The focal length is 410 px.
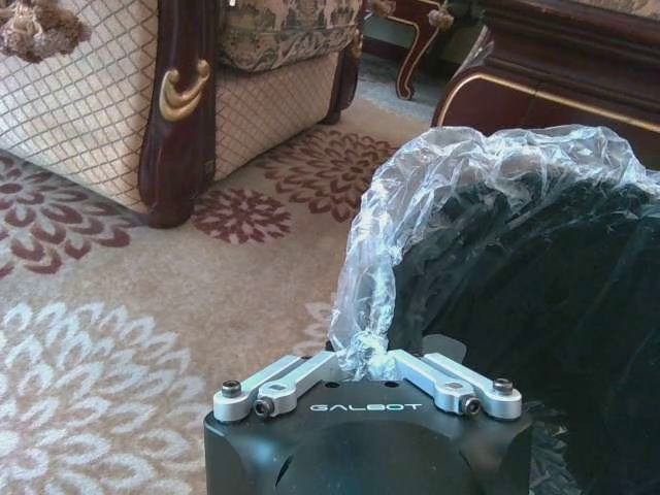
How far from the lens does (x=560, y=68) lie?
0.521 meters

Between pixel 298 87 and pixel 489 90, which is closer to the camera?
pixel 489 90

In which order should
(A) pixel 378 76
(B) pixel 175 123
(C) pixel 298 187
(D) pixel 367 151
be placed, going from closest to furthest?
(B) pixel 175 123 → (C) pixel 298 187 → (D) pixel 367 151 → (A) pixel 378 76

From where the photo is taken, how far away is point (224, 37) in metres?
0.727

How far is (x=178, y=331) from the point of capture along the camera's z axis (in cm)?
63.0

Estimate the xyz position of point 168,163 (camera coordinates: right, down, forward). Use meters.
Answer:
(-0.287, -0.159, 0.714)

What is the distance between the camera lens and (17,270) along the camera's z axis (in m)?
0.660

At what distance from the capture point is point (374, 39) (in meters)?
2.532

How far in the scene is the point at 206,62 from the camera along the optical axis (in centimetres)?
69.1

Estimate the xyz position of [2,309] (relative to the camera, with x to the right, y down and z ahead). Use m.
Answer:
(-0.488, 0.083, 0.597)

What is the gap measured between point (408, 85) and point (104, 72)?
153.4 centimetres

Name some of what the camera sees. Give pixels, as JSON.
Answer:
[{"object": "bin", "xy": [517, 267]}]

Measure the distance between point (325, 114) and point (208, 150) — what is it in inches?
25.14

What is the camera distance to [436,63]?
2.080m

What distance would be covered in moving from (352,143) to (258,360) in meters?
0.937

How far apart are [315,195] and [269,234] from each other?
217 millimetres

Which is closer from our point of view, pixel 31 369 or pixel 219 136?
pixel 31 369

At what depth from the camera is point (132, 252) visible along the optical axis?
2.459 ft
